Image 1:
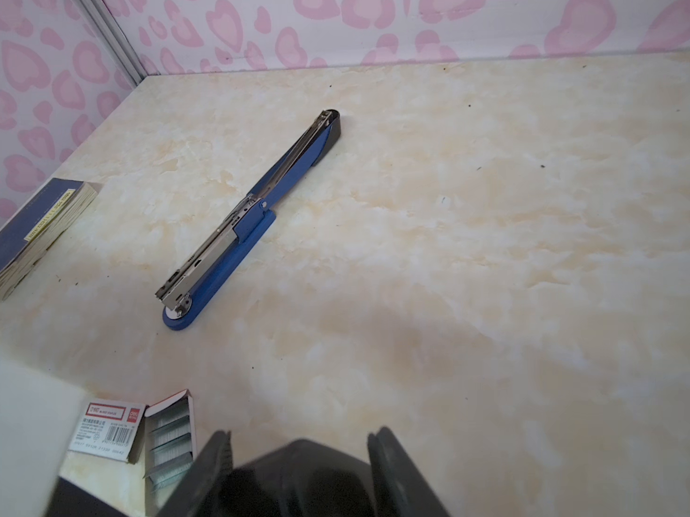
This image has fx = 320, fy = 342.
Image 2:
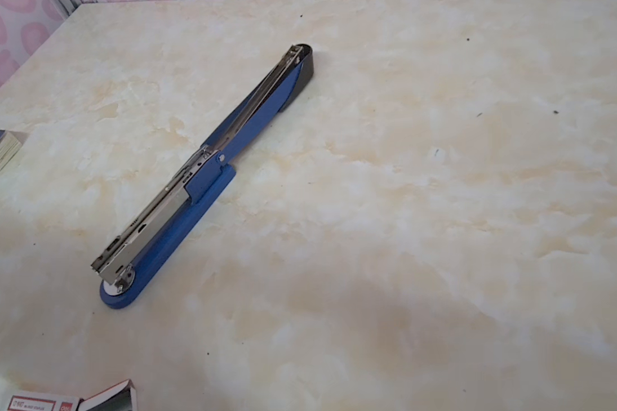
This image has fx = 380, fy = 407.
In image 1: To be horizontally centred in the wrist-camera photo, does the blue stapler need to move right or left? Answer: right
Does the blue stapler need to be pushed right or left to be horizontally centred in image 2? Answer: right
